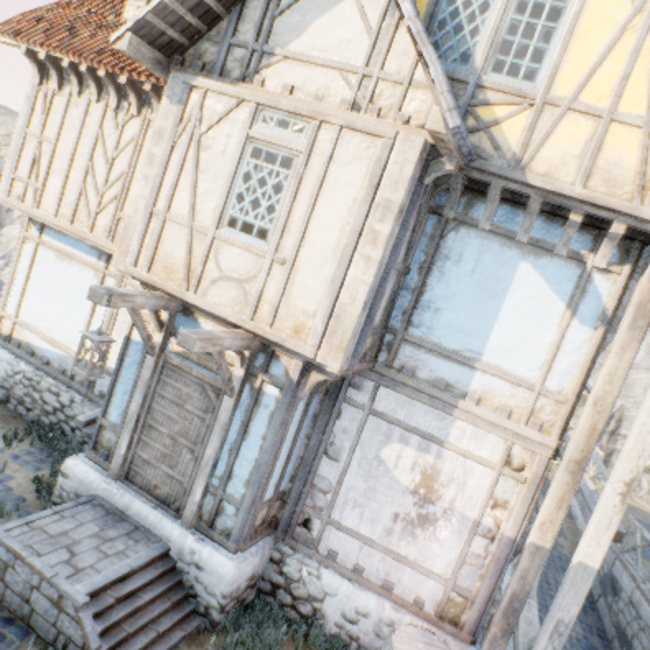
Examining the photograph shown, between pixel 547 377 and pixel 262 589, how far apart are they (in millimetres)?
5248

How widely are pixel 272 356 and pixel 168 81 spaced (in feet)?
14.1

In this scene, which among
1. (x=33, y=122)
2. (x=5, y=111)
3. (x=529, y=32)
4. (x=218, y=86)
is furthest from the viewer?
(x=5, y=111)

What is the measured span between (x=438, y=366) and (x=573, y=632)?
35.3 feet

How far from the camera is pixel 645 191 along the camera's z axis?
5.89 meters

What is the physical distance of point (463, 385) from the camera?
7199mm

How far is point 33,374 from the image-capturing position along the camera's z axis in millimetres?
11091

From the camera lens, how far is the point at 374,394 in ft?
24.9

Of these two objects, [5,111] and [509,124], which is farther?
[5,111]

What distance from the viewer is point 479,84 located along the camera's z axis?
6476mm

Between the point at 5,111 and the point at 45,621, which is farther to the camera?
the point at 5,111

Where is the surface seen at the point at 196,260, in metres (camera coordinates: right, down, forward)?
(-1.79, -0.90, 7.52)

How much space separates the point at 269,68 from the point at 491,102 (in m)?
3.08

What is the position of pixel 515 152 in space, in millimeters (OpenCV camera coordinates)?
(2368, -2131, 6367)

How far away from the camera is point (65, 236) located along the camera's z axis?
11059 millimetres

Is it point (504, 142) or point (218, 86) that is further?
point (218, 86)

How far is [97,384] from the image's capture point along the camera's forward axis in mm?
10620

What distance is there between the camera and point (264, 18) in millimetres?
7364

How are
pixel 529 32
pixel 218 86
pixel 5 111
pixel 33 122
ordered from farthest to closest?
1. pixel 5 111
2. pixel 33 122
3. pixel 218 86
4. pixel 529 32

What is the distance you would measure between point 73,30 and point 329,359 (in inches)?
335

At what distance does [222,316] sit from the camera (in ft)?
23.8

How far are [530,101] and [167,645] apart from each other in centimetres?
805

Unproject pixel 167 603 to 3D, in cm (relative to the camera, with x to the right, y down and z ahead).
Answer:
(-203, 361, 698)
